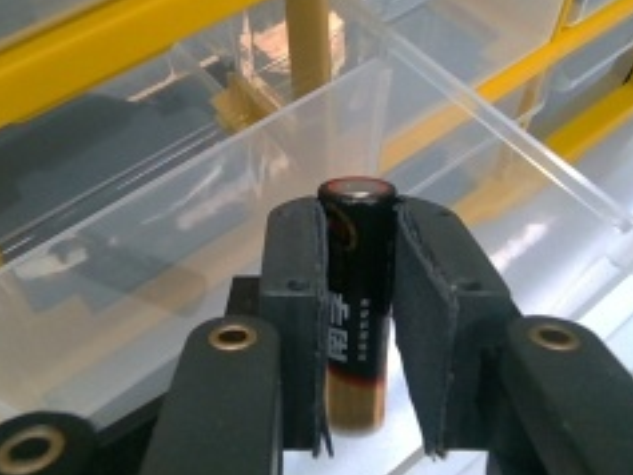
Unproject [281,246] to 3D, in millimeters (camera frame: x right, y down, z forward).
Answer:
(-5, 1, 90)

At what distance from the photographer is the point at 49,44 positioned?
0.103 metres

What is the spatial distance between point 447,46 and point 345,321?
0.131 m

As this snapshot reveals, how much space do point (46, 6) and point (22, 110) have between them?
20 mm

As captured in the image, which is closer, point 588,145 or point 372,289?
point 372,289

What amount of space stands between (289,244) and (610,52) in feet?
0.809

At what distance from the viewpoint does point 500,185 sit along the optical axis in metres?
0.116

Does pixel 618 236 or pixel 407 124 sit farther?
pixel 407 124

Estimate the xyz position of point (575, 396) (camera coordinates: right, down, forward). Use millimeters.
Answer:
(27, 17, 63)

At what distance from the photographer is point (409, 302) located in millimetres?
95

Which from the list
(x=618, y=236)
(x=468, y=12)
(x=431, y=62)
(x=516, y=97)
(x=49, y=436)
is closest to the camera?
(x=49, y=436)

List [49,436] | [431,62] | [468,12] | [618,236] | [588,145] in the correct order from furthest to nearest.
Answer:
[588,145], [468,12], [431,62], [618,236], [49,436]

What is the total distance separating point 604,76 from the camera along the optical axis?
13.34 inches

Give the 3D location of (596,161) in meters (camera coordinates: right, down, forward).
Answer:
(0.172, -0.047, 0.359)

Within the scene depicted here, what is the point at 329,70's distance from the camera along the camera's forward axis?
0.161 m

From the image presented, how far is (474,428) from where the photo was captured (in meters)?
0.081

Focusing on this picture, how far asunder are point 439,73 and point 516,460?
0.080 meters

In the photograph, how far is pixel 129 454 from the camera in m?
0.066

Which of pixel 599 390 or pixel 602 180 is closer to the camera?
pixel 599 390

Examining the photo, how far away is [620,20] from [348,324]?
23.6 centimetres

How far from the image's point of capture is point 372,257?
105mm

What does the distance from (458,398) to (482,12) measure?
0.525ft

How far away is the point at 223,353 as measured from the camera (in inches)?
2.72
